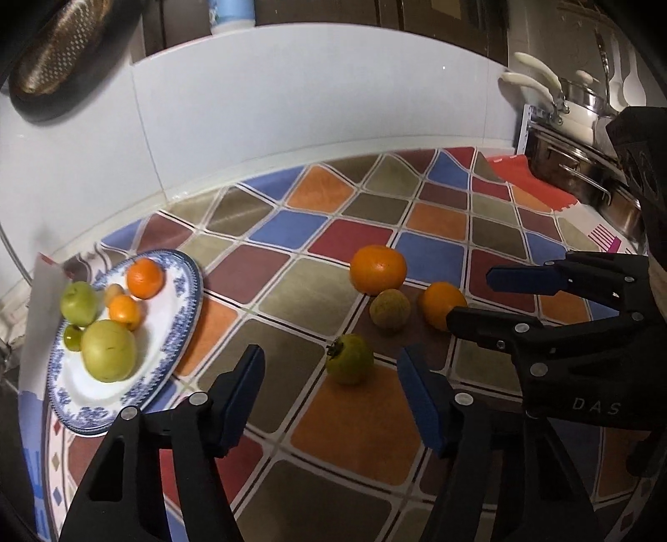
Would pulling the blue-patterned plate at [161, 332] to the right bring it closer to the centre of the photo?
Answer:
Yes.
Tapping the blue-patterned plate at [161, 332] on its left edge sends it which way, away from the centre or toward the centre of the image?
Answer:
Toward the centre.
